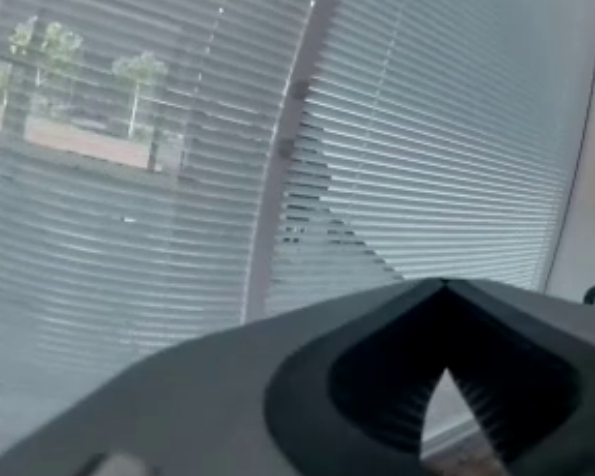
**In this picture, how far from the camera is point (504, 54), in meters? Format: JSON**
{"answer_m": 0.606}

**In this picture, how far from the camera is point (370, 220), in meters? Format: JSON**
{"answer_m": 0.693}

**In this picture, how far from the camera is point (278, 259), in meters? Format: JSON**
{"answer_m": 0.667}

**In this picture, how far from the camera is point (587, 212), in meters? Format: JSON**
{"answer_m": 0.865}

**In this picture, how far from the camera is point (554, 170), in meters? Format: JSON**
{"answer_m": 0.826}

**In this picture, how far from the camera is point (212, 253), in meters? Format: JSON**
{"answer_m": 0.633}

